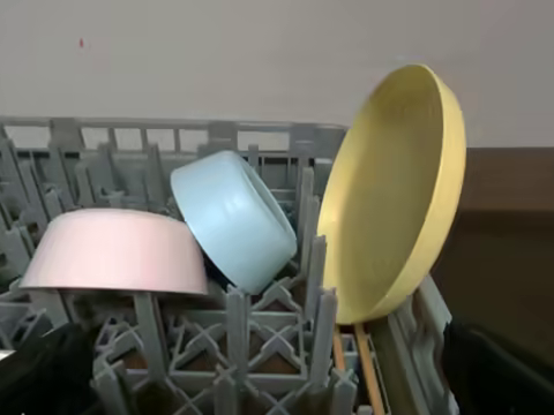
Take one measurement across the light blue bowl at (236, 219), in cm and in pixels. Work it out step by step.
Physical span ≈ 10.8 cm
Edge pixels: (205, 155), (267, 284)
Span in the image = √((267 − 205)² + (284 − 155)²) = 143 px
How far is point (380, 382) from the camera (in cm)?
24.8
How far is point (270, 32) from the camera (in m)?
0.53
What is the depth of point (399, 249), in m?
0.24
